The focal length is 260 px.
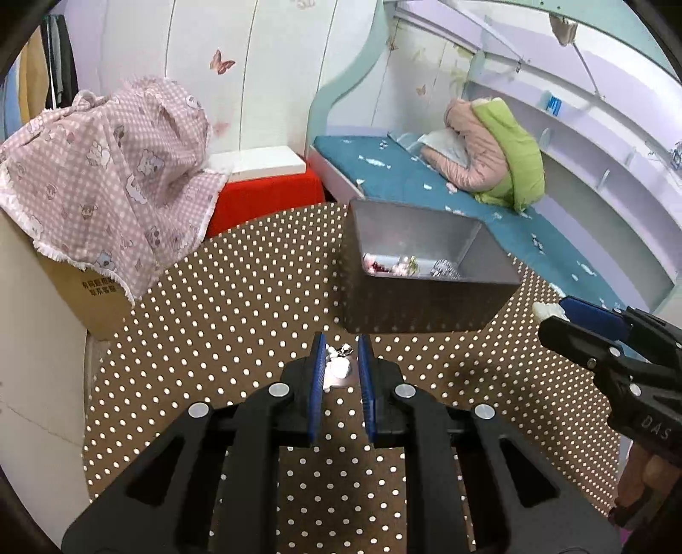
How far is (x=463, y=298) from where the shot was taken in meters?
0.177

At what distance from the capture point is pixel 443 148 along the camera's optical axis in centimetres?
122.9

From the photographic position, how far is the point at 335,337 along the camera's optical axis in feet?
0.658

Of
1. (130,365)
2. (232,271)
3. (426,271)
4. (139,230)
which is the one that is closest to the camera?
(130,365)

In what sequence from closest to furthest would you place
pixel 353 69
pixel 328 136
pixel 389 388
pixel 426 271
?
1. pixel 389 388
2. pixel 426 271
3. pixel 353 69
4. pixel 328 136

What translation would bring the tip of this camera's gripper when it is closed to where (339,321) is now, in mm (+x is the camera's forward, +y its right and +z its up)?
(80, -1, -3)

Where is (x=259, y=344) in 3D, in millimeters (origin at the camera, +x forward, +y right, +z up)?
(184, -61, -52)

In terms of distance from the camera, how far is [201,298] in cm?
20.1

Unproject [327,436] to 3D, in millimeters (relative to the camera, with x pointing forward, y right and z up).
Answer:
(145, -9, -104)

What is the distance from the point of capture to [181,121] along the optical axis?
709 mm

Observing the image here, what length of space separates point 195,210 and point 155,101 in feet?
1.581

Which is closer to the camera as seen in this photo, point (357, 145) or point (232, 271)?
point (232, 271)

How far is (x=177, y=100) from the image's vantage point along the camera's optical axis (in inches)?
26.47

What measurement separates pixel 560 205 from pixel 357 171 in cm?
128.7

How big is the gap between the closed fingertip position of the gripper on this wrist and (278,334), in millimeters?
79

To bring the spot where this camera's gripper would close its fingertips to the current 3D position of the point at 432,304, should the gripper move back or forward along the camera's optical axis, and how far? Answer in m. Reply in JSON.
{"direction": "forward", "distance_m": 0.048}

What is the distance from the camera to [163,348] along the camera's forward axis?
0.530ft

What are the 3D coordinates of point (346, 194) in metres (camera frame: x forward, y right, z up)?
(1.095, 0.024, 0.347)

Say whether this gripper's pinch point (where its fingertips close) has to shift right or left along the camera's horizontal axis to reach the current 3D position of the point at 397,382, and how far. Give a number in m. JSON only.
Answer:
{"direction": "right", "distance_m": 0.019}

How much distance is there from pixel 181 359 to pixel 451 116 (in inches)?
61.45

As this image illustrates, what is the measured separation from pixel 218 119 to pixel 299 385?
1.387 meters

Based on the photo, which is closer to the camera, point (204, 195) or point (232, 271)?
point (232, 271)

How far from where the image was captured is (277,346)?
0.186 m

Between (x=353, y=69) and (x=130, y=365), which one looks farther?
(x=353, y=69)

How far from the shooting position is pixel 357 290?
6.75 inches

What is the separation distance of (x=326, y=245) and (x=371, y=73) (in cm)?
144.1
